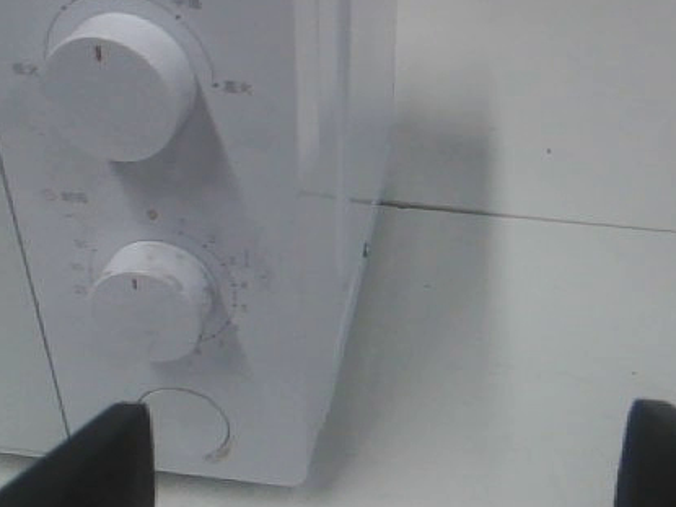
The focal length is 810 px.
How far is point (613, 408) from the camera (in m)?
0.391
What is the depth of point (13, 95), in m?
0.239
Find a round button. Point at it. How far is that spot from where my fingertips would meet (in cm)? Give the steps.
Where the fingertips would meet: at (385, 458), depth ~ 12.0 cm
Round button: at (118, 82), depth ~ 21.4 cm
Ahead = object depth - fingertip depth = 21.4 - 12.0 = 9.4 cm
Right of the fingertips ~ -7.0 cm
Down from the fingertips ~ -7.4 cm
Distance = sqrt(ahead**2 + right**2 + down**2) = sqrt(9.4**2 + (-7.0)**2 + (-7.4)**2) = 13.9 cm
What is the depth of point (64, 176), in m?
0.252
